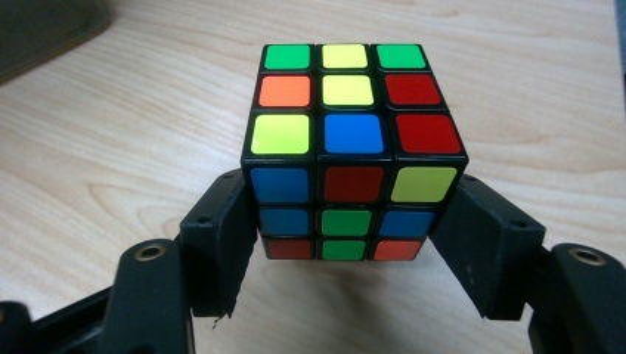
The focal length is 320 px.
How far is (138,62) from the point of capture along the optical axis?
205mm

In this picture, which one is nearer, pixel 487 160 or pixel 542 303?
pixel 542 303

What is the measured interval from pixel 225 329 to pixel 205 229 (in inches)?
3.03

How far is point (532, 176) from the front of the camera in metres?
0.161

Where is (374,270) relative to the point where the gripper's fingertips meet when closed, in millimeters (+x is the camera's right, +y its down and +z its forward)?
(17, 33, 23)

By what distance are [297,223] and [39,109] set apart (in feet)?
0.615

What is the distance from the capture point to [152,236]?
14.3cm

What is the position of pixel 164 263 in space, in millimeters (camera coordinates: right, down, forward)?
(-28, 17, 61)

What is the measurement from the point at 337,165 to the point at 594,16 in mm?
281

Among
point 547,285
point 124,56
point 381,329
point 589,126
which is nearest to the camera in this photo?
point 547,285

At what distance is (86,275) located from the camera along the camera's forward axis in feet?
0.440

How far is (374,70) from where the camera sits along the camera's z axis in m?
0.087

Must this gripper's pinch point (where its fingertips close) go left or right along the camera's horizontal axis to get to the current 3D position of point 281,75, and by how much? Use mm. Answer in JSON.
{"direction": "left", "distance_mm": 17}

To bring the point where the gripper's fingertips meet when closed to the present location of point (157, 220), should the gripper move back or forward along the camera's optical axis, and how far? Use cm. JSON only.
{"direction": "forward", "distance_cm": 3.5}

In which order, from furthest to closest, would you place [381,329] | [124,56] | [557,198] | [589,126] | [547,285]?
[124,56]
[589,126]
[557,198]
[381,329]
[547,285]

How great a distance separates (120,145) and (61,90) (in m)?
0.064

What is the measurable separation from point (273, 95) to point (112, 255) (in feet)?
0.363

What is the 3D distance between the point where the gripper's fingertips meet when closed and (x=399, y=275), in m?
0.050

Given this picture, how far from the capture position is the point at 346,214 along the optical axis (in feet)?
0.279

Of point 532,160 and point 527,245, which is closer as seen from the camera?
point 527,245

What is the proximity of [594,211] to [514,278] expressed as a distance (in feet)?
0.403

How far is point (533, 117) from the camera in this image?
182 millimetres

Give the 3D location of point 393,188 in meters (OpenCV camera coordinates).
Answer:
(0.019, 0.003, 0.077)

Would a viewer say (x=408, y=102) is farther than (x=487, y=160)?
No

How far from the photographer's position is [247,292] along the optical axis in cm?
13.0

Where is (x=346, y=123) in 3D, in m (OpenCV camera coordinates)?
(0.008, -0.013, 0.075)

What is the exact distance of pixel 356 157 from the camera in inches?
2.76
